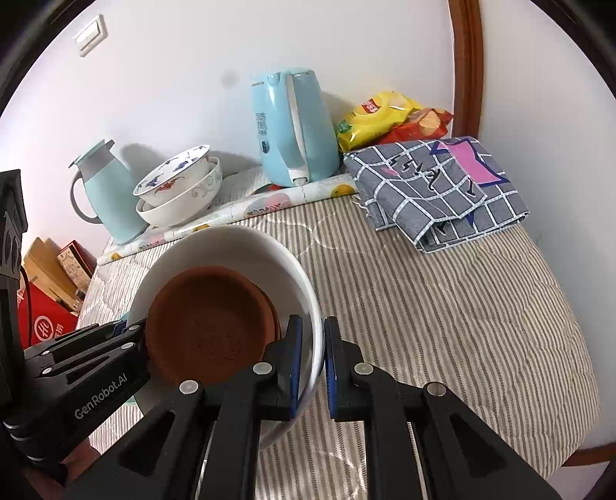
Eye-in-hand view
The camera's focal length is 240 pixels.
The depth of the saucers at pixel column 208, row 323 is 12.0 cm.
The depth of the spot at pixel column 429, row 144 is 30.7 cm.
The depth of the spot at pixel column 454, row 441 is 4.1 cm.
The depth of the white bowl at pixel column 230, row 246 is 13.2 cm.
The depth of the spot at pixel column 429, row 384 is 6.6 cm.
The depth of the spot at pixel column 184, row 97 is 35.3 cm.
